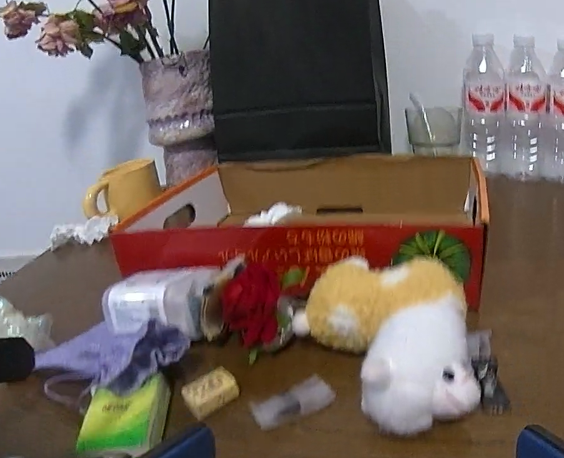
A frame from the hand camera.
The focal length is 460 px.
Question: Can you measure the spot at pixel (299, 102) to the red cardboard box located at (303, 249)?
Answer: About 37.0 centimeters.

Question: Can you measure the green tissue pack located at (125, 415) to the yellow-and-white plush located at (403, 337)?
Answer: About 17.0 centimeters.

Question: Can you measure the spot at pixel (365, 277) to the spot at pixel (12, 43)?
Answer: About 115.6 centimeters.

Question: Can you measure the spot at pixel (239, 151) to the spot at pixel (341, 80)?
Answer: About 19.6 centimeters.

